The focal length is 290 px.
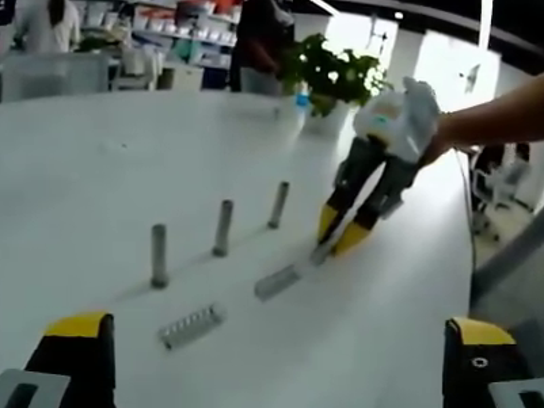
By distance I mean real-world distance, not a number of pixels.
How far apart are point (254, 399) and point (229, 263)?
0.142 metres

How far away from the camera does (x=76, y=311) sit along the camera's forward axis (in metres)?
0.176

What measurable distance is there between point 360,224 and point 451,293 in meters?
0.155

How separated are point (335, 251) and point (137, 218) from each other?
22.9cm

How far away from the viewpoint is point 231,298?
0.782 ft

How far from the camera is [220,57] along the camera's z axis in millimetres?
4368

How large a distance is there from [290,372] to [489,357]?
0.489 ft

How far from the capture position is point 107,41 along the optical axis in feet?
8.240

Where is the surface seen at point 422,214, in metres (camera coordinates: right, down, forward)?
(0.285, 0.024, 0.494)

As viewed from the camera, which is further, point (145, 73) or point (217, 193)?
point (145, 73)

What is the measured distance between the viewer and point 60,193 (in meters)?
0.301

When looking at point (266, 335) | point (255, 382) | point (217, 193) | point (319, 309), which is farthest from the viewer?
point (217, 193)

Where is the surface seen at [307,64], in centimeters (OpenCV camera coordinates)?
(11.3, -46.0, 86.4)

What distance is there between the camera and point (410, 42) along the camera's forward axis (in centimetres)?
393.8

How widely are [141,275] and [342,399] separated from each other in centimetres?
19.3

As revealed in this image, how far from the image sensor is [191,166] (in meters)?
0.466

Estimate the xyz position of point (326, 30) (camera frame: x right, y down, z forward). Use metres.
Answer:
(1.034, -3.381, 4.808)

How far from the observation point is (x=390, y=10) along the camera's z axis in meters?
3.978

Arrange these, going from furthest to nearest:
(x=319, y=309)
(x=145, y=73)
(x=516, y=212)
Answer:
(x=516, y=212) > (x=145, y=73) > (x=319, y=309)

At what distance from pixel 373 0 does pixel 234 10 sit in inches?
101.38

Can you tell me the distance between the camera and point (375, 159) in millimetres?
303

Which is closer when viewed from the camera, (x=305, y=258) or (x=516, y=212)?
(x=305, y=258)
